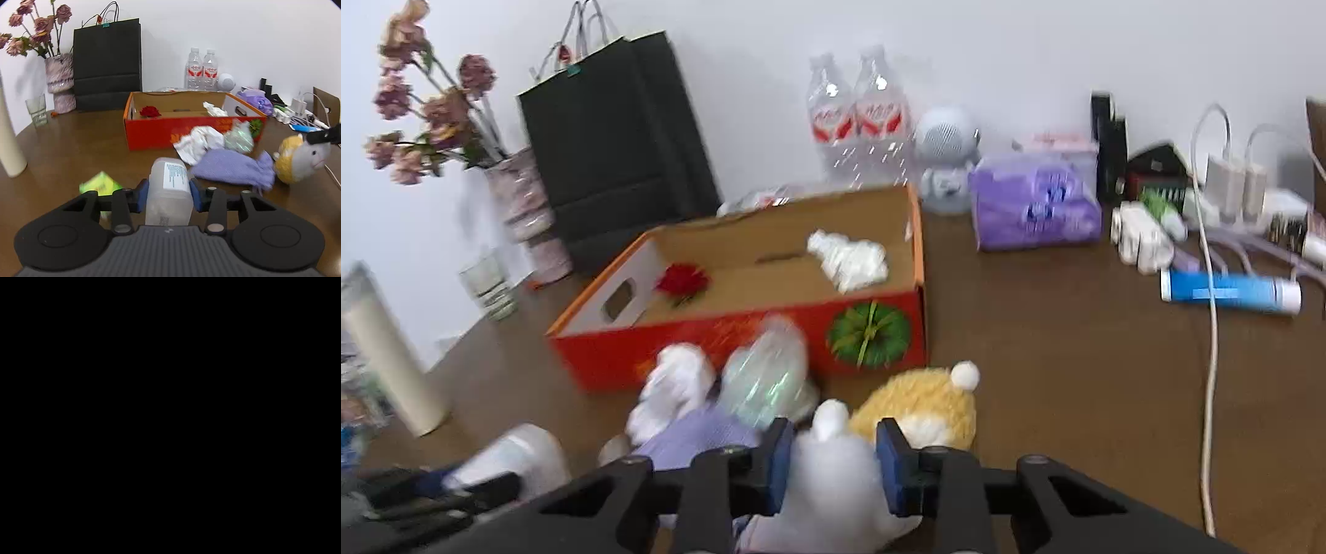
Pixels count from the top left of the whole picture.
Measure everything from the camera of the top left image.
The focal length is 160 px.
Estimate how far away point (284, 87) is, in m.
0.676
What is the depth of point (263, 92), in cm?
60.5
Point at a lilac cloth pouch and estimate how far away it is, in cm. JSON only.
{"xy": [232, 168], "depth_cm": 23.1}
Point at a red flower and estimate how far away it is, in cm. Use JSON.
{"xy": [149, 112], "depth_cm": 44.0}
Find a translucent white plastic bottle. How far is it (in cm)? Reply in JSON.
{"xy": [169, 187], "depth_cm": 11.6}
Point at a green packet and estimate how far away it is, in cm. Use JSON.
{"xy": [100, 184], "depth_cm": 20.8}
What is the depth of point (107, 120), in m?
0.458
